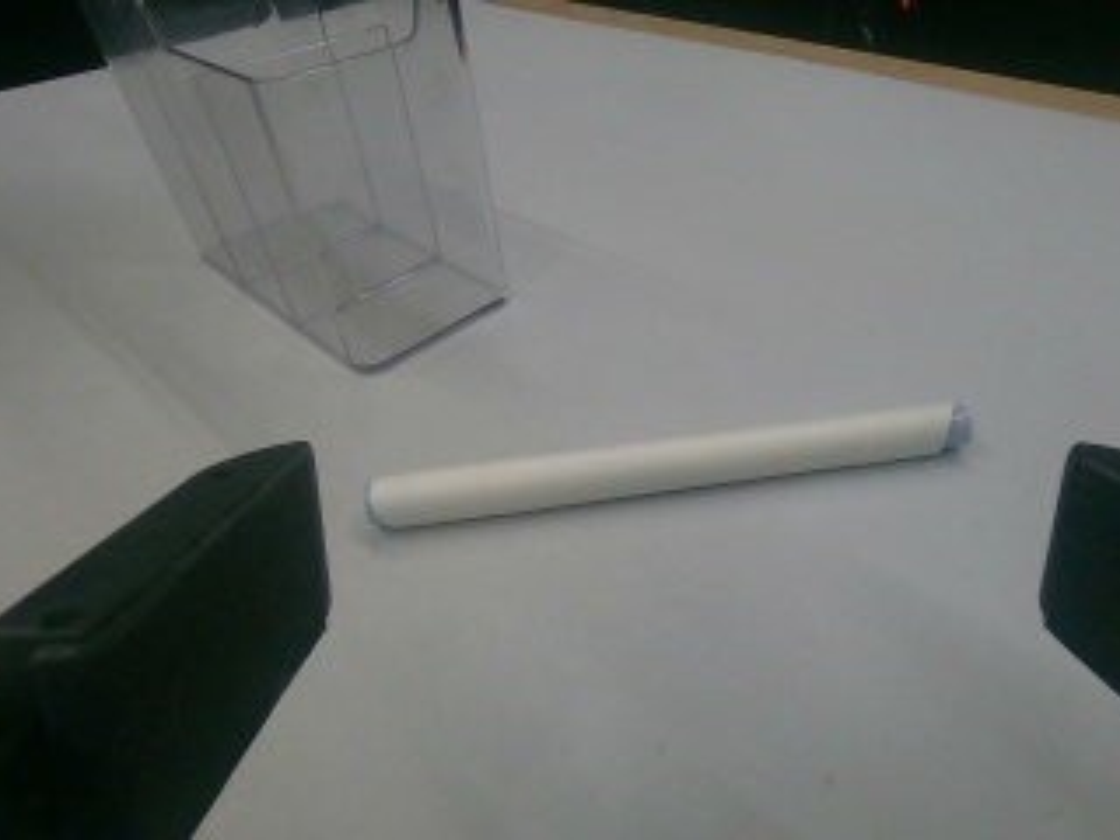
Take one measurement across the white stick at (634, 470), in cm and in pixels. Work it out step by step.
Real size ≈ 14.5 cm
Edge pixels: (368, 506), (971, 426)
Size in pixels = √((971 - 368)² + (506 - 426)²) = 608 px
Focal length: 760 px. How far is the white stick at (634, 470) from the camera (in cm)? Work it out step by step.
Distance = focal length × real size / size in pixels = 760 × 14.5 / 608 = 18.1 cm
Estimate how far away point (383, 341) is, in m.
0.23
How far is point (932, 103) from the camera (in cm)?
38.2
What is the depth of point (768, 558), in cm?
16.9
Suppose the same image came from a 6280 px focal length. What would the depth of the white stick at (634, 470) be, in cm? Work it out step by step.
Distance = focal length × real size / size in pixels = 6280 × 14.5 / 608 = 149.8 cm
